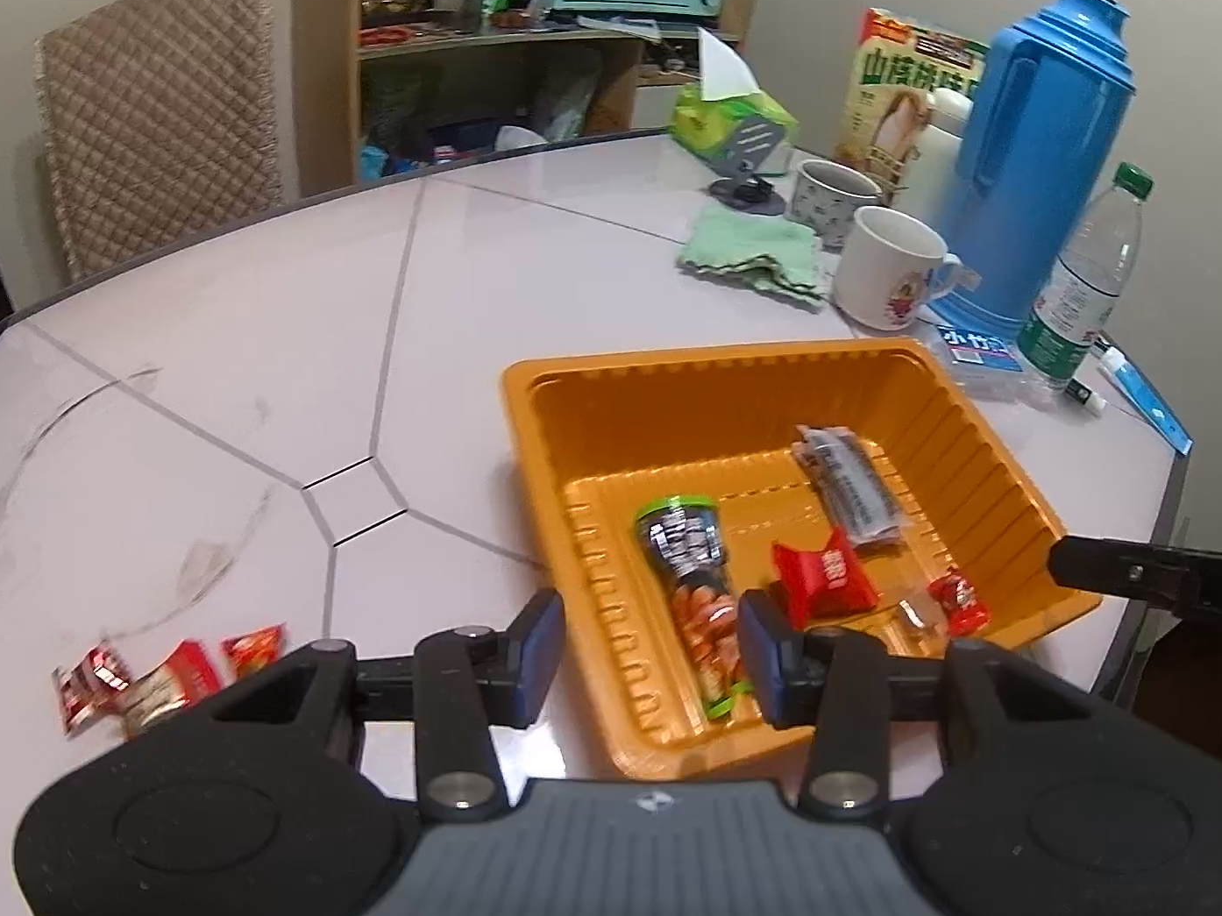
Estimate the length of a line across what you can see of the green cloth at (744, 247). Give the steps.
Actual size: about 11.3 cm
Opposite edges: (693, 232), (816, 268)
Size in pixels = sqrt((816 - 693)^2 + (268 - 232)^2) = 128 px
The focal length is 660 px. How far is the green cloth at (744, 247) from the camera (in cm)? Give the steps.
Depth = focal length * actual size / size in pixels = 660 * 11.3 / 128 = 58.3 cm
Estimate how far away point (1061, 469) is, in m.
0.46
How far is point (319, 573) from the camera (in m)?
0.29
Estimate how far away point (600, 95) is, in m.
1.25
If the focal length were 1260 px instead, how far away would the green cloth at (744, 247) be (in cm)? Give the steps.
Depth = focal length * actual size / size in pixels = 1260 * 11.3 / 128 = 111.2 cm
